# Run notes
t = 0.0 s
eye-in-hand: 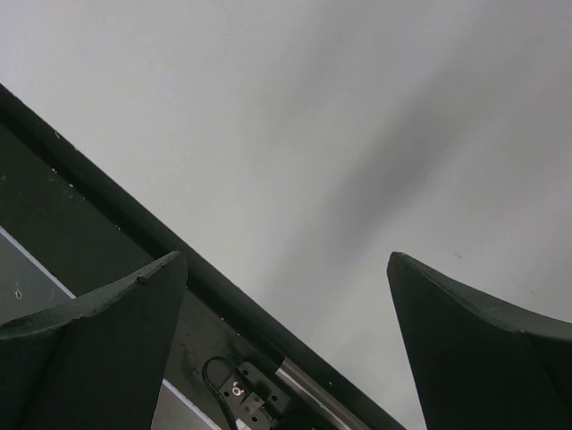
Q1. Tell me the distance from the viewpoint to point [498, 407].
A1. 7 cm

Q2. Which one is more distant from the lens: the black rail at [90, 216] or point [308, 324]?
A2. The black rail at [90, 216]

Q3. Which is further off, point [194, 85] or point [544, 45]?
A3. Point [194, 85]

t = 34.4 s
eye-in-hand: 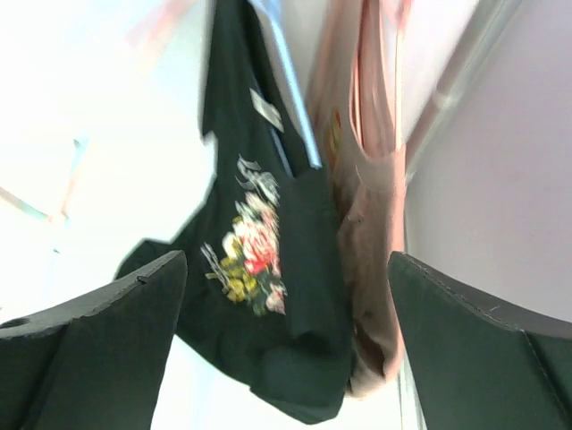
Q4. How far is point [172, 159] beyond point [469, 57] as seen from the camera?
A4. 28 cm

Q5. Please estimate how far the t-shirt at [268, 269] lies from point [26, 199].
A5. 52 cm

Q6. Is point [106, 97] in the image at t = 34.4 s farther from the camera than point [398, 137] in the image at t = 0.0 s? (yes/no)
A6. Yes

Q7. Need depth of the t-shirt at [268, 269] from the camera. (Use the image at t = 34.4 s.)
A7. 55 cm

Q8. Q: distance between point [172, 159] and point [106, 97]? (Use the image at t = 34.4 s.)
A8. 18 cm

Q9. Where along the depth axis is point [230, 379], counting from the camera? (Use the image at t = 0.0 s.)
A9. 38 cm

